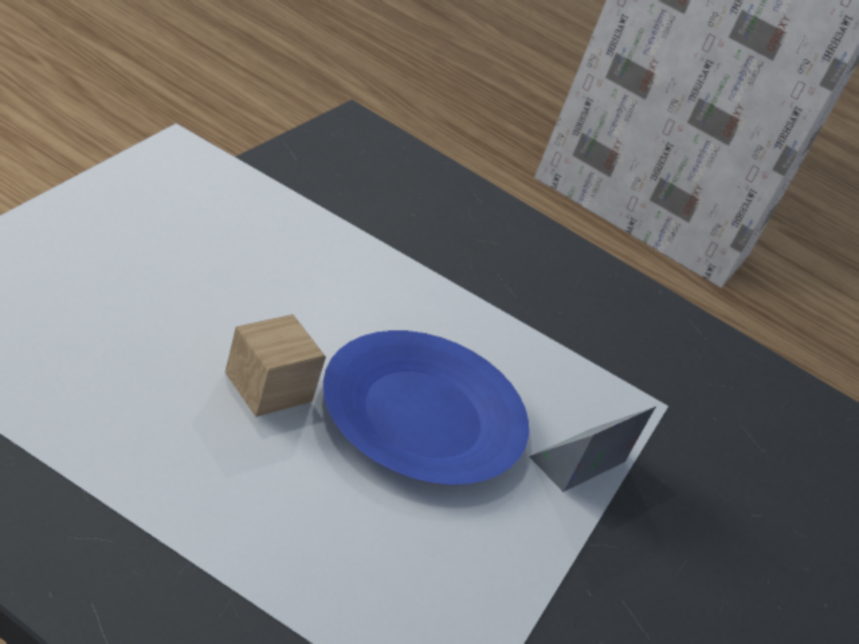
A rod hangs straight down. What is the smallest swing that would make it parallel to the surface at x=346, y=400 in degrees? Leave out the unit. 73
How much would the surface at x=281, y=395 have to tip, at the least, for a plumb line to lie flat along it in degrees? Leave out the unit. 0
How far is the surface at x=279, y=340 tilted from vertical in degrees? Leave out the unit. 90
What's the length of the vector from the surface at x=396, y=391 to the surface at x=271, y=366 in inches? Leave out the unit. 4.7
